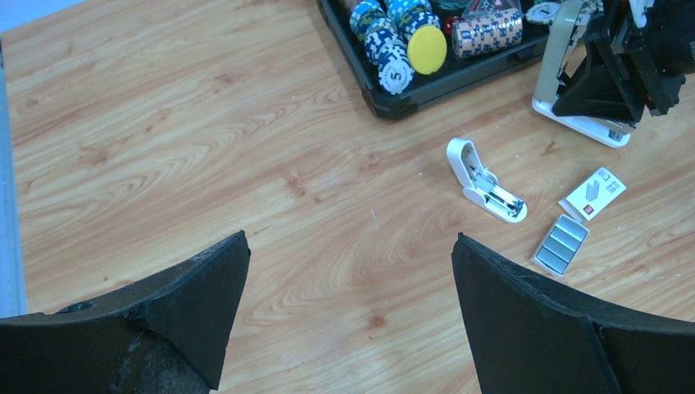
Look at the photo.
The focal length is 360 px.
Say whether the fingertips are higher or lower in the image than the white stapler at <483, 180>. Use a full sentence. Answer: The fingertips are lower in the image.
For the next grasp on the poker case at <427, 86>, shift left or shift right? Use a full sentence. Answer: From the hand's current position, the poker case at <427, 86> is to the right.
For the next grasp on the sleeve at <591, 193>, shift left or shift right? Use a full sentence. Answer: From the hand's current position, the sleeve at <591, 193> is to the right.
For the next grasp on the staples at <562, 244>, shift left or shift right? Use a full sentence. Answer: From the hand's current position, the staples at <562, 244> is to the right.
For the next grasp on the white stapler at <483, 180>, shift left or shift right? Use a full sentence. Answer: From the hand's current position, the white stapler at <483, 180> is to the right.
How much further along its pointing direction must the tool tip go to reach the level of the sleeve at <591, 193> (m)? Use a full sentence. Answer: The fingertips would draw even with the sleeve at <591, 193> after a forward move of 0.144 m.
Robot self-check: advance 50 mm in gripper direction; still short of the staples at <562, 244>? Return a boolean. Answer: true
